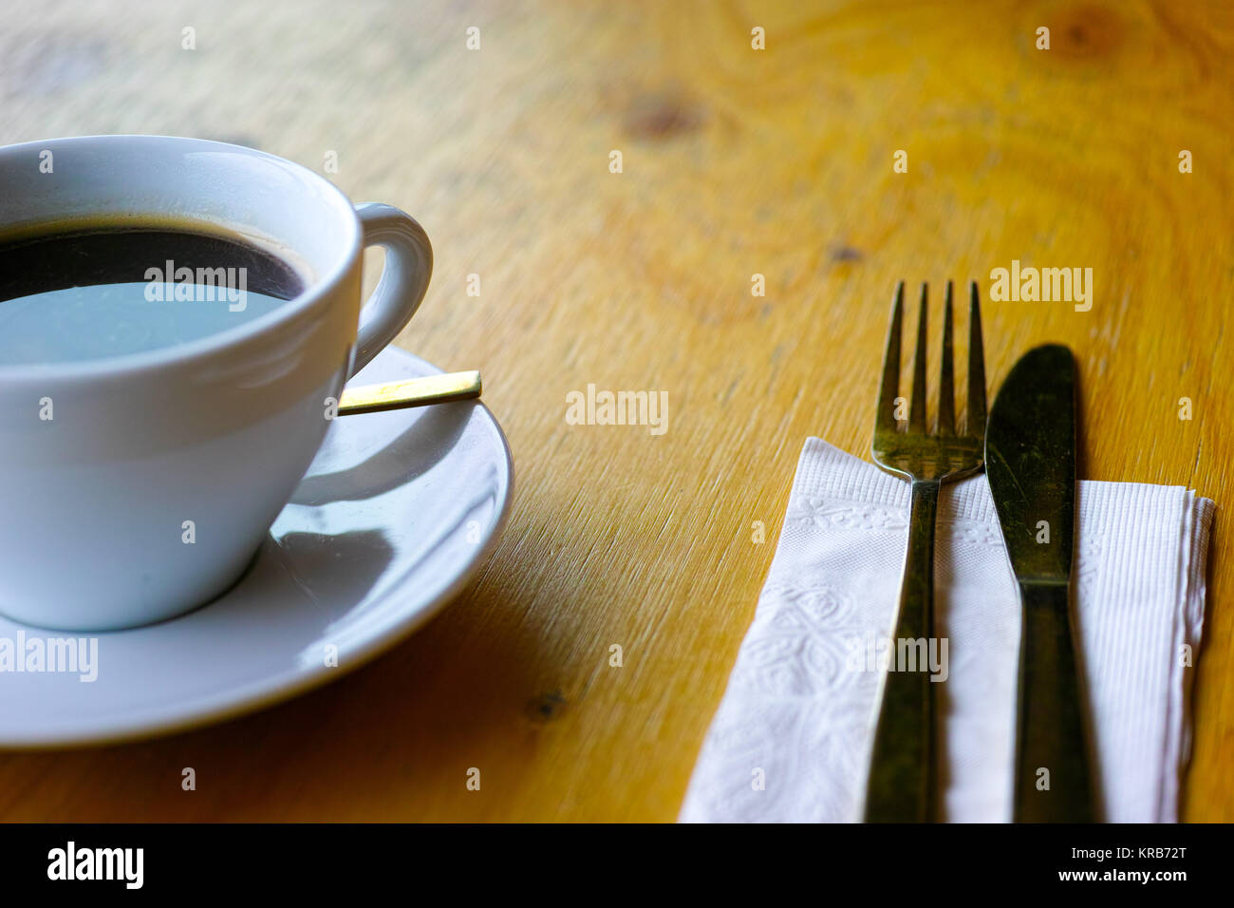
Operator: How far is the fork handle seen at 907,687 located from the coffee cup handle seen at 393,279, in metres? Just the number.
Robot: 0.161
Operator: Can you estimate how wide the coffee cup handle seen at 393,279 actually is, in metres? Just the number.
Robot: 0.011
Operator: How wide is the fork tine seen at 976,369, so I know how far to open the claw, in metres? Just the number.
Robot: 0.004
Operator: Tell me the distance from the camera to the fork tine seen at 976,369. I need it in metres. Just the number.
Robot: 0.495
